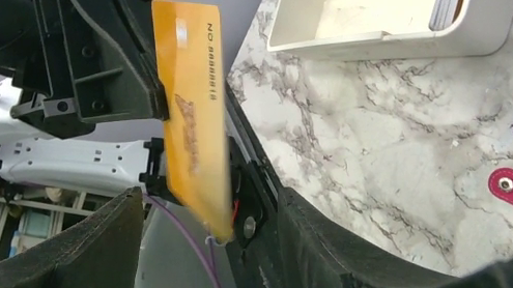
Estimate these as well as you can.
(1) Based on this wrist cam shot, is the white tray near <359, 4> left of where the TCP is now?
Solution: nope
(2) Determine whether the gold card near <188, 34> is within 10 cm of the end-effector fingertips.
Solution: yep
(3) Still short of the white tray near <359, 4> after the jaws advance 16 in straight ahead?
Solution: nope
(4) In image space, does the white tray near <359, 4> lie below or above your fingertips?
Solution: above
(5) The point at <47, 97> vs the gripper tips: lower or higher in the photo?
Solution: higher
